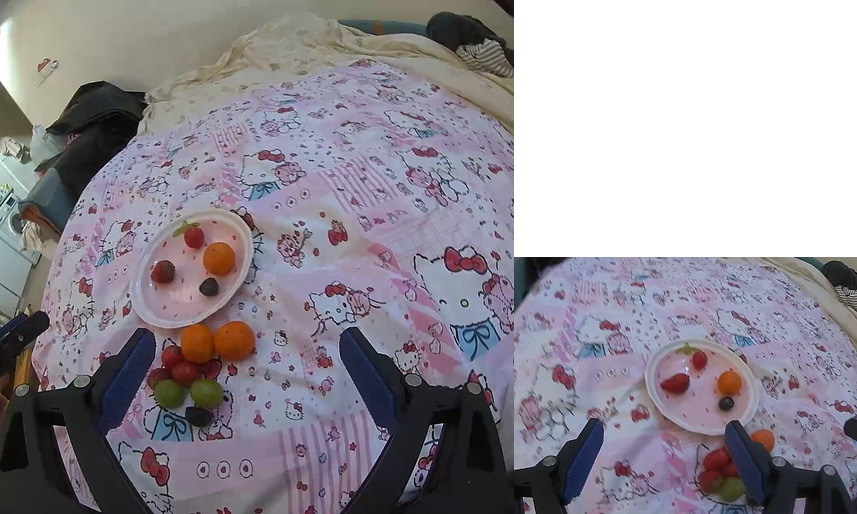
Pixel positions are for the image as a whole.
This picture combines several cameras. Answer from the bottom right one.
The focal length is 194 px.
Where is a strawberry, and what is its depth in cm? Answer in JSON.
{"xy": [676, 383], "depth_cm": 30.7}
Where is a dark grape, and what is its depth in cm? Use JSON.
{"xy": [726, 403], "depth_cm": 30.3}
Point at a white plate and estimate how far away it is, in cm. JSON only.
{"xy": [651, 386], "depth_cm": 29.6}
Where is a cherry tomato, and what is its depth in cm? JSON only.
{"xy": [699, 360], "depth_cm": 35.1}
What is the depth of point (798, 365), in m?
0.366
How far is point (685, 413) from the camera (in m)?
0.297
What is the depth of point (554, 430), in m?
0.238
